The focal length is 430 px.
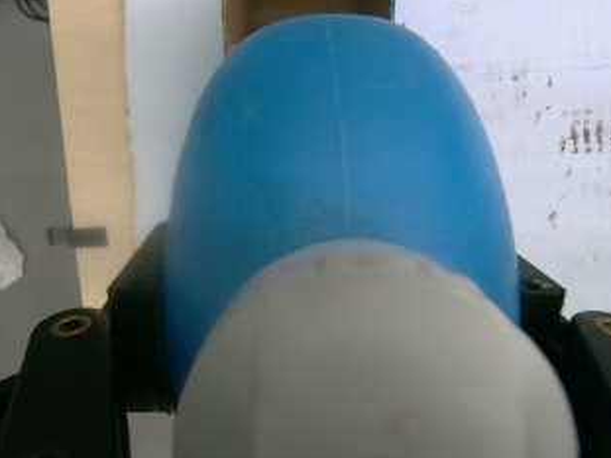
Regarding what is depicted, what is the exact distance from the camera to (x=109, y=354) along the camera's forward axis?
7.4 centimetres

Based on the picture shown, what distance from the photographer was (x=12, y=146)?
3.610ft

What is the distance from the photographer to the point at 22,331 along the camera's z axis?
46.74 inches

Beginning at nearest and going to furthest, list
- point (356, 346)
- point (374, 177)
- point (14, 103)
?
point (356, 346) → point (374, 177) → point (14, 103)

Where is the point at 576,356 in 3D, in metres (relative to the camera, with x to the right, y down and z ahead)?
(0.051, 0.024, 0.084)

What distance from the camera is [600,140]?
422mm

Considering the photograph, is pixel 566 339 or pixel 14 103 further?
pixel 14 103

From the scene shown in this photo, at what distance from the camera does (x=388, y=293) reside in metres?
0.07

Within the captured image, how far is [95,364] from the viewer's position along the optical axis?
7.1cm

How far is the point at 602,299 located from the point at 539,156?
0.524 feet

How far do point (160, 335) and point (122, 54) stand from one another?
0.42m

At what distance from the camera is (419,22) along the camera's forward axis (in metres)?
0.40

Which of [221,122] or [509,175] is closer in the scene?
[221,122]

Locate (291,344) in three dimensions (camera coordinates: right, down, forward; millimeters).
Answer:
(-2, 17, 62)

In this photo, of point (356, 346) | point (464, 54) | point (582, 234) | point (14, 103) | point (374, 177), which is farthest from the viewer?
point (14, 103)

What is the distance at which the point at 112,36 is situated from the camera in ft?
1.38

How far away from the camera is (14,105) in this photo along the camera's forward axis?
3.553 feet

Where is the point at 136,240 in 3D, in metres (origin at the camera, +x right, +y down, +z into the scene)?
(-0.184, 0.013, 0.451)

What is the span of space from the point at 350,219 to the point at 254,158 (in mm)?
23

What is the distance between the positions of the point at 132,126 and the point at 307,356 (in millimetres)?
426

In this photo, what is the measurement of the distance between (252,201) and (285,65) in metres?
0.03

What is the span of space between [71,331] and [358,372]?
0.187ft
